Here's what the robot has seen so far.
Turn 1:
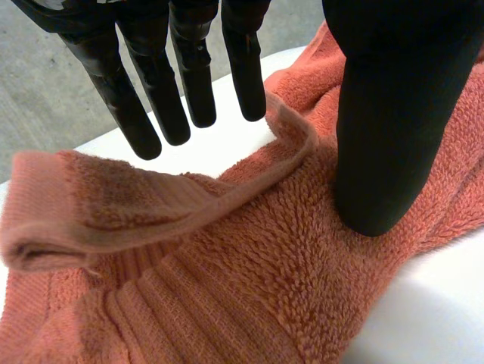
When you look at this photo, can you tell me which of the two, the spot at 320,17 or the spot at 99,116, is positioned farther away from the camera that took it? The spot at 320,17
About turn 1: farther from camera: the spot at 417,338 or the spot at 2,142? The spot at 2,142
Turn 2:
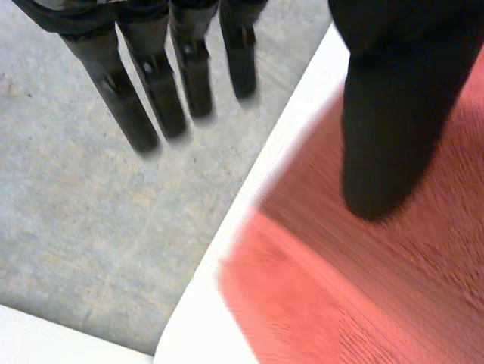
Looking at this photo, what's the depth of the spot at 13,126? 18.3 inches
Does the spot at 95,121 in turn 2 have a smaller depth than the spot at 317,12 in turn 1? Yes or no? Yes
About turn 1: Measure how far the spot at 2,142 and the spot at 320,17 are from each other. 37.1 inches
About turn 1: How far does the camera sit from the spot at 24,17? 19.6 inches
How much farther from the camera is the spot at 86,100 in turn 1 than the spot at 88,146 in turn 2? 3.3 inches
